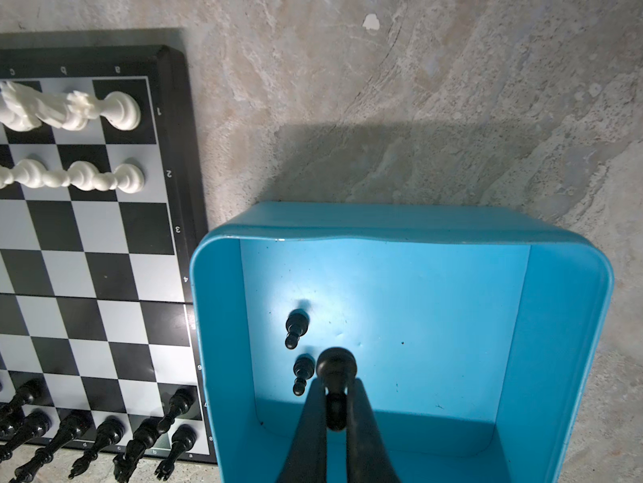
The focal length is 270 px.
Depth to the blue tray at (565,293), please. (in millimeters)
130 millimeters
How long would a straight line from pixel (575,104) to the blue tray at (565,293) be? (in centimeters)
9.5 centimeters
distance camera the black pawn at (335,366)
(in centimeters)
10.0 centimeters
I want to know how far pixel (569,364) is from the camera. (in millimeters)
126 millimeters
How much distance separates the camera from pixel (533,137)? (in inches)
5.7 inches
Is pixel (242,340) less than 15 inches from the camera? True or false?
True
